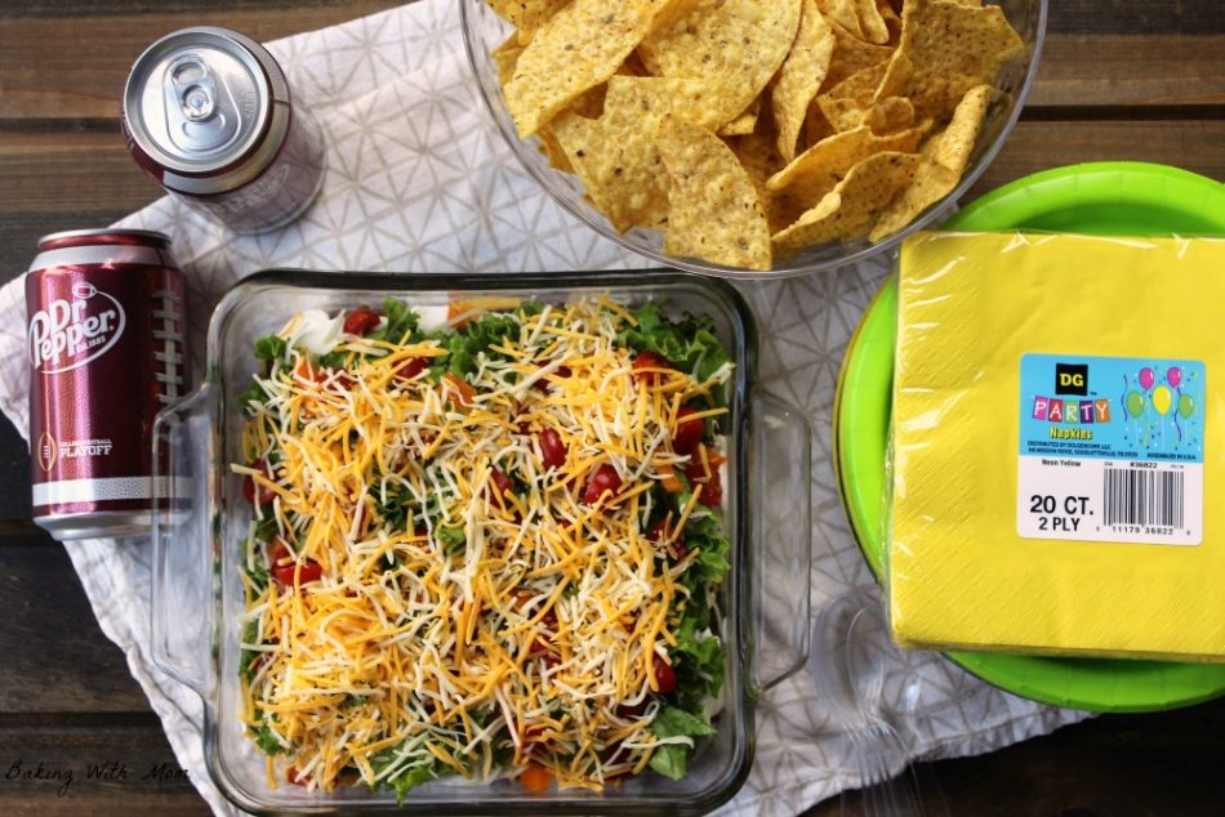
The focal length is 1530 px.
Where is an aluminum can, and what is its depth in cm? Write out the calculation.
Location: (101, 376)
Edges: (85, 536), (111, 230)
Span in the image = sqrt((111 - 85)^2 + (536 - 230)^2) = 307 px
Real span: about 12.1 cm
Depth = focal length * real span / span in the image = 1530 * 12.1 / 307 = 60.3 cm
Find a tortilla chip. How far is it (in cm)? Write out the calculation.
Location: (629, 146)
Edges: (601, 211), (660, 77)
Span in the image = sqrt((660 - 601)^2 + (211 - 77)^2) = 146 px
Real span: about 5.4 cm
Depth = focal length * real span / span in the image = 1530 * 5.4 / 146 = 56.6 cm
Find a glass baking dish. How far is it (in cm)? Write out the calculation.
Location: (223, 528)
Edges: (156, 523), (806, 565)
Span in the image = sqrt((806 - 156)^2 + (565 - 523)^2) = 651 px
Real span: about 25.8 cm
Depth = focal length * real span / span in the image = 1530 * 25.8 / 651 = 60.6 cm
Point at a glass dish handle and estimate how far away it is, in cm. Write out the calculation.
Location: (183, 543)
Edges: (181, 682), (188, 396)
Span in the image = sqrt((188 - 181)^2 + (682 - 396)^2) = 286 px
Real span: about 11.4 cm
Depth = focal length * real span / span in the image = 1530 * 11.4 / 286 = 61.0 cm
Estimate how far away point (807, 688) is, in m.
0.628
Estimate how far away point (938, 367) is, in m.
0.565
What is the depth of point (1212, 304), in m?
0.559
